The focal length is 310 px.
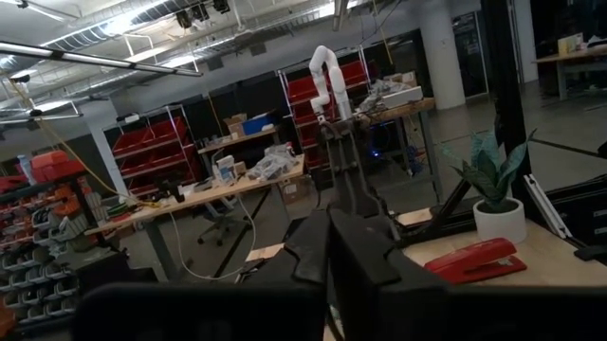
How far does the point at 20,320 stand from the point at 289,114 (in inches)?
139.23

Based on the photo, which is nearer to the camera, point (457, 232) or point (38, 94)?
point (457, 232)

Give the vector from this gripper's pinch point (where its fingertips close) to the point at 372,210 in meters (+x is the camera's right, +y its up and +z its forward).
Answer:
(0.067, -0.024, 0.246)

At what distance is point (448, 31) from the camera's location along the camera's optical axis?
474.3 centimetres

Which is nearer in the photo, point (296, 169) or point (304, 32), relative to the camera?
point (296, 169)

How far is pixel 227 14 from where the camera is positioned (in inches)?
171.84

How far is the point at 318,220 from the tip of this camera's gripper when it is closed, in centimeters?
1.7

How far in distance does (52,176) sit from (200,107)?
2.667m

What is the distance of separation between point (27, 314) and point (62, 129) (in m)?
3.350

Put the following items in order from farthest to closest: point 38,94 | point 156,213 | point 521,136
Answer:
point 38,94
point 156,213
point 521,136

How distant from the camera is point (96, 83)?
4.744 m

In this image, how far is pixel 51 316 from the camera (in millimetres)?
2479

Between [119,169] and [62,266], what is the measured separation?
2.648 meters

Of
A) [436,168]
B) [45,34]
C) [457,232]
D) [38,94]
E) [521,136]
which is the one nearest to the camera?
[521,136]

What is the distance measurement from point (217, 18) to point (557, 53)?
196.86 inches

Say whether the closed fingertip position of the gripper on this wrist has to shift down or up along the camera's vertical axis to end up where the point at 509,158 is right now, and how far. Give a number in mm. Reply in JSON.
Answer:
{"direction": "up", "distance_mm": 49}

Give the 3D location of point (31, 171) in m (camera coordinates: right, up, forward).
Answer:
(-2.096, 0.010, 2.327)

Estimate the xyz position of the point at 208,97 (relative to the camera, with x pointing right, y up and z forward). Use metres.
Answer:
(-1.490, 1.168, 4.697)

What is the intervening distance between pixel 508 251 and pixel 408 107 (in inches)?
73.55

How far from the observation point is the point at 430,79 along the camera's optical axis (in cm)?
486.4

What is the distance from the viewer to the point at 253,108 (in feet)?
15.392

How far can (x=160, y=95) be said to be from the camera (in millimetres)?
4875

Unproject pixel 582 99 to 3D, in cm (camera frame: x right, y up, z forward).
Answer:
(411.3, 108.8, 450.5)

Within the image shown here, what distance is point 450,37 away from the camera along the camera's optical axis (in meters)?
4.755

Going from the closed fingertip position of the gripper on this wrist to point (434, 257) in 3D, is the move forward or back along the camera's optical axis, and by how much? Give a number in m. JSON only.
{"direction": "forward", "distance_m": 0.580}

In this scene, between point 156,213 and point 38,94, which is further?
point 38,94

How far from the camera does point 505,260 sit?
1.919 ft
